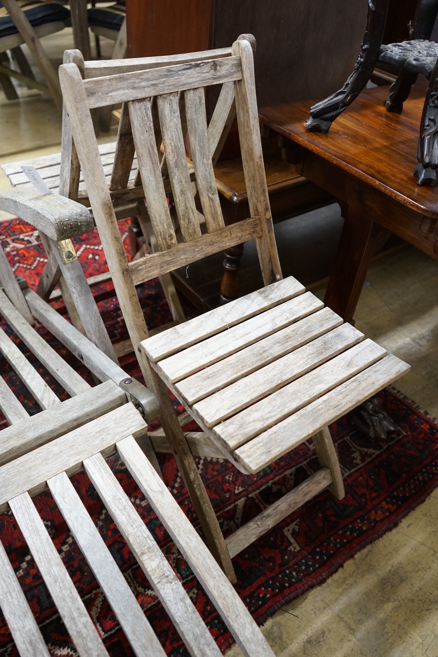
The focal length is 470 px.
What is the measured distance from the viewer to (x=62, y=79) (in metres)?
0.98

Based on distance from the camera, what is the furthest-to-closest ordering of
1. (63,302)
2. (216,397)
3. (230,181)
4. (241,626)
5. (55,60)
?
(55,60), (63,302), (230,181), (216,397), (241,626)

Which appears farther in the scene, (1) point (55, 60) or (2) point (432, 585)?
(1) point (55, 60)

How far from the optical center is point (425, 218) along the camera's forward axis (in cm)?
119

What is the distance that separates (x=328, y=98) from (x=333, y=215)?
4.72 ft

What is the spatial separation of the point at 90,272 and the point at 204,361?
1.51 meters

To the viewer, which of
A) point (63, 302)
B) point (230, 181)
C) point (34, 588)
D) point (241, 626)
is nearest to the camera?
point (241, 626)

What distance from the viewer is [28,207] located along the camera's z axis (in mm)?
1181

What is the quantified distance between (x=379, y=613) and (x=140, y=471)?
87cm

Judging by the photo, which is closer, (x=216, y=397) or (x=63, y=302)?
(x=216, y=397)

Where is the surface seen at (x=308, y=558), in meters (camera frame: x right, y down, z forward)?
(0.28, 0.70, 1.45)

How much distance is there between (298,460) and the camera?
5.60ft

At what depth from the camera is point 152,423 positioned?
1.81 meters

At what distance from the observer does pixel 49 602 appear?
1.33m

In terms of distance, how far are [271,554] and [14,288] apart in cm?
119

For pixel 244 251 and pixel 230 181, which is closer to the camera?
pixel 230 181

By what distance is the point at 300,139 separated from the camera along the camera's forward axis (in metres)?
1.41

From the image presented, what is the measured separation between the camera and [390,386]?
6.60ft

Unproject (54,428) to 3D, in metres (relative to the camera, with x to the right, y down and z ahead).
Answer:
(-0.37, 0.23, 1.07)

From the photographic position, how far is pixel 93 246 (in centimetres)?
262

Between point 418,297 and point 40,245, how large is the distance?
6.68 feet

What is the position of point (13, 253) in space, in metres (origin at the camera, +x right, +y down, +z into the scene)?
(-1.10, -0.40, 2.52)

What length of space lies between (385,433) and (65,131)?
1466mm
